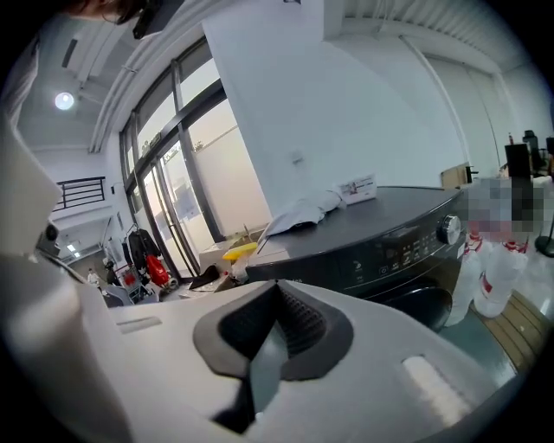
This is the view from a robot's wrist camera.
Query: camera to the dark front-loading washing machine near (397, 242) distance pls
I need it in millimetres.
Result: The depth is 186 millimetres.
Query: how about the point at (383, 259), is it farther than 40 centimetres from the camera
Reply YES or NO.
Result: NO
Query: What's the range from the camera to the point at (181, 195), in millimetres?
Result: Looks like 1711 millimetres.
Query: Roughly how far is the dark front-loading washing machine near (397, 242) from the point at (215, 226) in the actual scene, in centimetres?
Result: I get 182.1 centimetres.
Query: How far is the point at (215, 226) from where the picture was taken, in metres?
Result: About 1.686 metres.
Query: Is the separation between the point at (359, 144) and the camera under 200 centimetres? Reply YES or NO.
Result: YES
